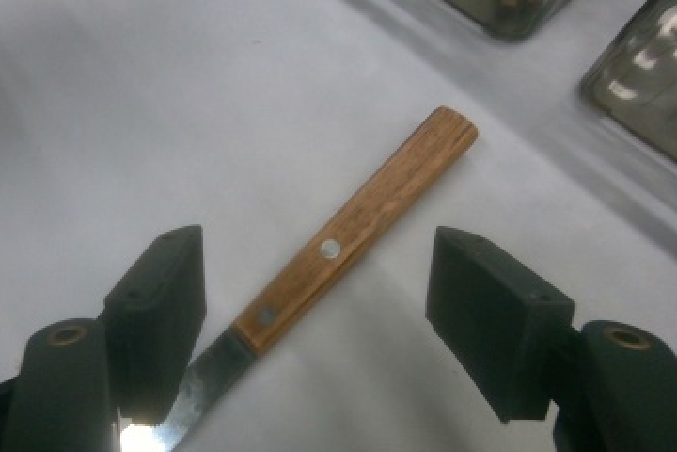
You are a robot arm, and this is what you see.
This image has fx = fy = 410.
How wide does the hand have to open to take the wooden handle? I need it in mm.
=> about 13 mm
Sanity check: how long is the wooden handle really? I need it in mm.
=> about 96 mm
